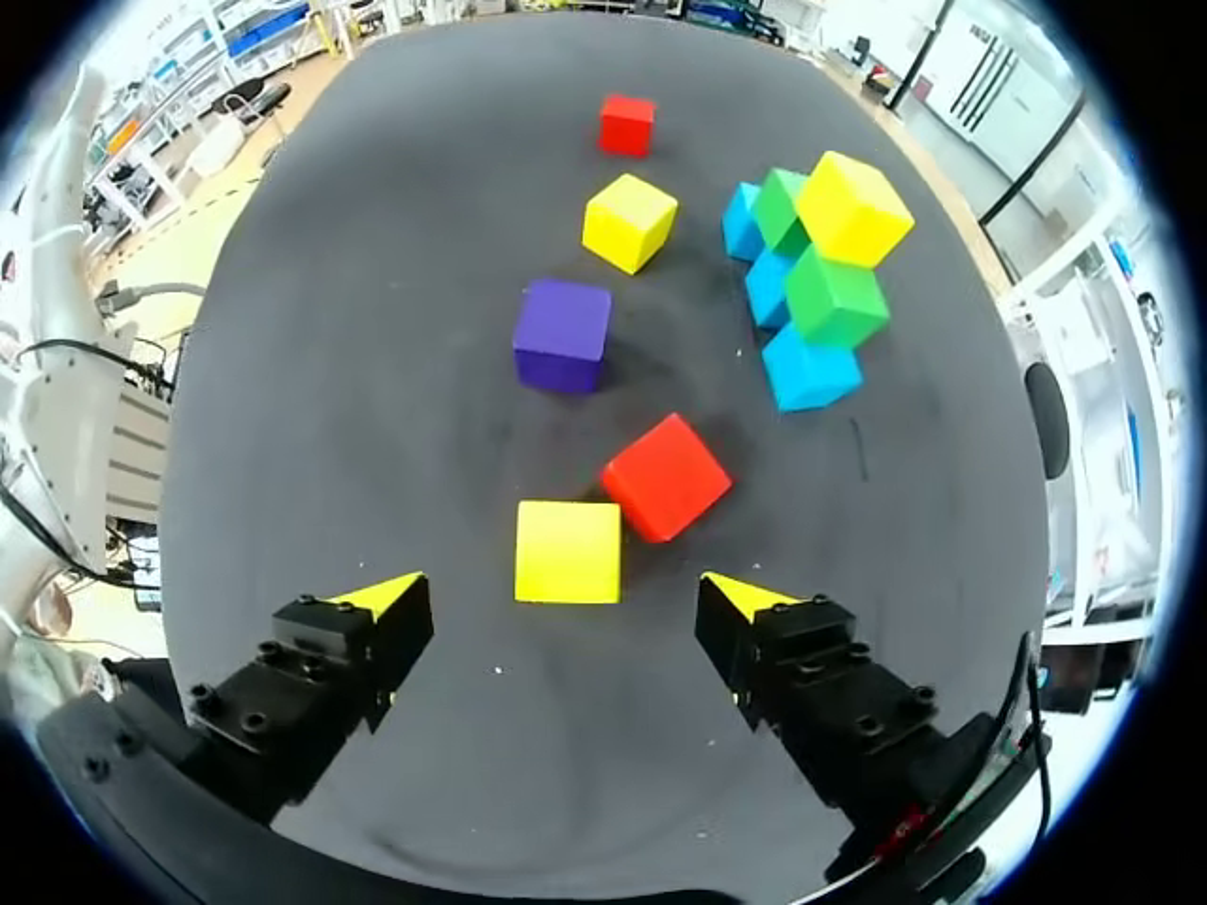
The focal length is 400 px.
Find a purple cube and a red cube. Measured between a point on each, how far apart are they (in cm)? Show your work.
Purple cube: pixel (559, 338), depth ≈ 12.8 cm
Red cube: pixel (664, 479), depth ≈ 11.9 cm
Offset across the image ≈ 5.6 cm
Depth offset = 12.8 - 11.9 = 0.9 cm
Total distance = √(offset across the image² + depth offset²) = √(5.6² + 0.9²) = 5.7 cm
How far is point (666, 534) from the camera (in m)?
0.11
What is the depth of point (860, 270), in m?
0.11
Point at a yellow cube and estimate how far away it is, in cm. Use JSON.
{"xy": [630, 215], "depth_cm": 14.6}
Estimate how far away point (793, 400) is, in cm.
14.9
